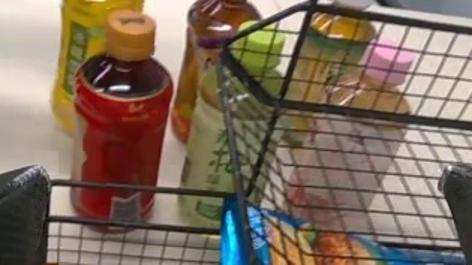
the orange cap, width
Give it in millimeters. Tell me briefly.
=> Around 27 mm across.
